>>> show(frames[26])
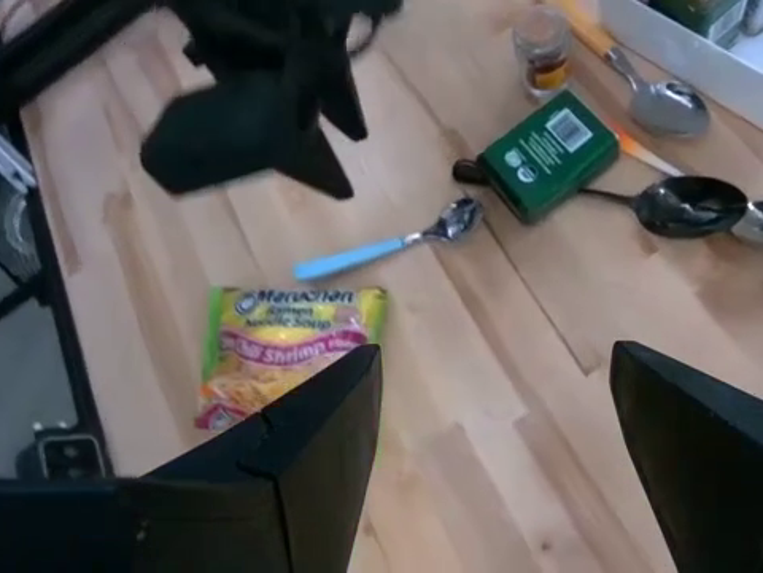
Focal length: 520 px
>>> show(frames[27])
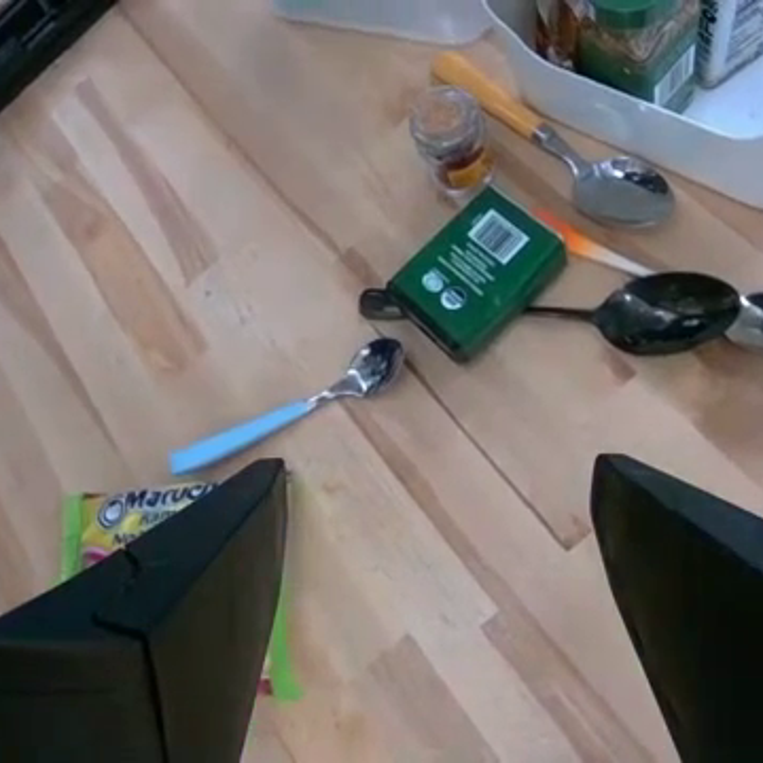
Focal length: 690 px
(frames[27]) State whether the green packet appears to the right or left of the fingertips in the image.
Left.
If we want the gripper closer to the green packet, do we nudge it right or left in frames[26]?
Right.
